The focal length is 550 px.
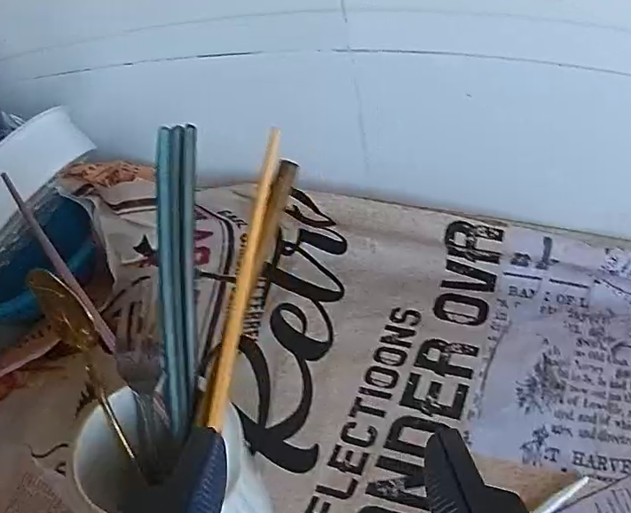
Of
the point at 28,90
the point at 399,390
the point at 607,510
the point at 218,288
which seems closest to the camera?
the point at 607,510

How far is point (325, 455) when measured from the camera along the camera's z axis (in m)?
0.32

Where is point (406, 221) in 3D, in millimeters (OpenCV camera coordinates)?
(64, -25, 384)

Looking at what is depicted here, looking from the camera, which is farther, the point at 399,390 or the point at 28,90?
the point at 28,90

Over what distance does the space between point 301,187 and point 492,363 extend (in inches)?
8.06

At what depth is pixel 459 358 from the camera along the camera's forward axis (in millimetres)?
356

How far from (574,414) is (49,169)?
0.40 meters

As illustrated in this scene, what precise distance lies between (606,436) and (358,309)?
0.20m

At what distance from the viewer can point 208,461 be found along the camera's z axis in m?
0.10

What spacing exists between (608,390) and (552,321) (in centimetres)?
6.8

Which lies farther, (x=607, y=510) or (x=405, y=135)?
(x=405, y=135)

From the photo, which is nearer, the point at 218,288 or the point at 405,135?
the point at 405,135

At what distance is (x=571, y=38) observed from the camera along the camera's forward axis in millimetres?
284

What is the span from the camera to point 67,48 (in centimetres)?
43.1

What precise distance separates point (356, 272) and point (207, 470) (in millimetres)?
339

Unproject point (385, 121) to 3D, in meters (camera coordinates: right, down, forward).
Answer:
(0.049, -0.096, 0.376)

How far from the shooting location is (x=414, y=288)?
0.41 metres

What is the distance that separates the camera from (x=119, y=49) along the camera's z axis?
415 millimetres

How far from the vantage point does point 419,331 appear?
379 millimetres

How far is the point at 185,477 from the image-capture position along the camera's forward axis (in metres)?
0.10

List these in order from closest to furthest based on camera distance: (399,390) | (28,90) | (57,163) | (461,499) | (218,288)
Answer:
1. (461,499)
2. (399,390)
3. (57,163)
4. (218,288)
5. (28,90)

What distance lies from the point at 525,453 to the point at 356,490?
4.11 inches

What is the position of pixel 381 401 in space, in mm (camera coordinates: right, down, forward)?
(42, 93, 342)
